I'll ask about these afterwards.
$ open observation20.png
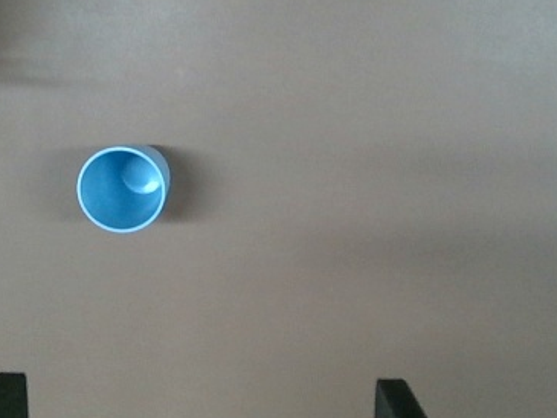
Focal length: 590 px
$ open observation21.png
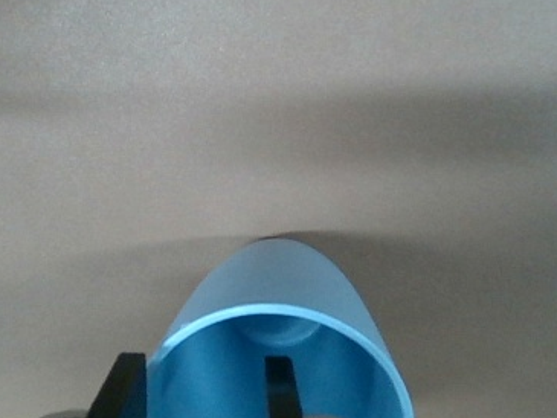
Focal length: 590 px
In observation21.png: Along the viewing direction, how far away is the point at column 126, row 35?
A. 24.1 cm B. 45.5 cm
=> A
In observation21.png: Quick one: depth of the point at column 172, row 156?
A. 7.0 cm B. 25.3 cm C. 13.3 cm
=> B
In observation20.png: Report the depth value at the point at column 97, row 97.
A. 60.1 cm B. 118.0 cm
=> A
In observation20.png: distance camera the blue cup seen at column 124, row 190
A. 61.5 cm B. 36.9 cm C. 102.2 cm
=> A
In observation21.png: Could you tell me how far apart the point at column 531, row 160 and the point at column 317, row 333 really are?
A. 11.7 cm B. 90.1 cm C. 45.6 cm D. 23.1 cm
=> A
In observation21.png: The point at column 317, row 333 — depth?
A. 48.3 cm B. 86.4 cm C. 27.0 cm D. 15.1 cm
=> C
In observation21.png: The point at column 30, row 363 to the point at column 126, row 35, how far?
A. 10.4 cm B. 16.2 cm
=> B
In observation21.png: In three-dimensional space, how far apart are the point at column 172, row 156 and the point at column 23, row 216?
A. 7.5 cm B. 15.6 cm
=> A
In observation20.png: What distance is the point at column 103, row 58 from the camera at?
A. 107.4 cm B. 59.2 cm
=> B
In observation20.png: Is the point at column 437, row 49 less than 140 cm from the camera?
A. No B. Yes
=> B
